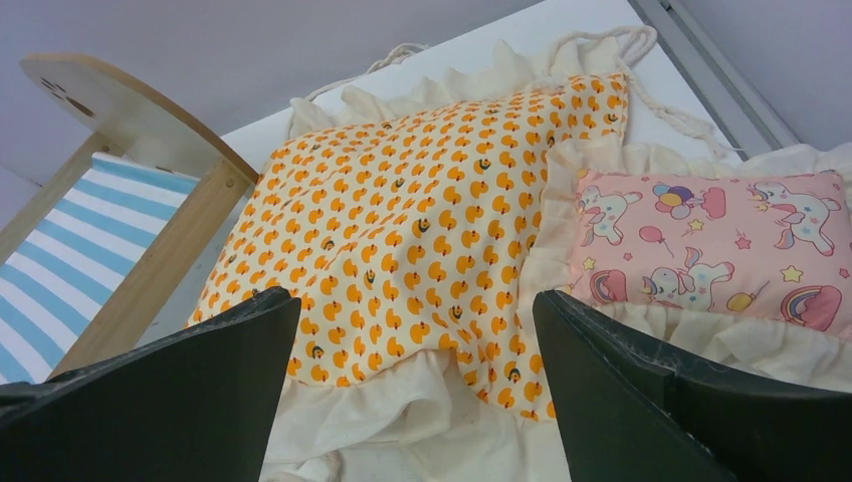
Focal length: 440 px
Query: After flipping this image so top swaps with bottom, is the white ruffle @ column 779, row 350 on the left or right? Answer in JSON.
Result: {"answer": "right"}
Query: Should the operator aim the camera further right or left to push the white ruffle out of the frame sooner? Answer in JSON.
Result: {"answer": "left"}
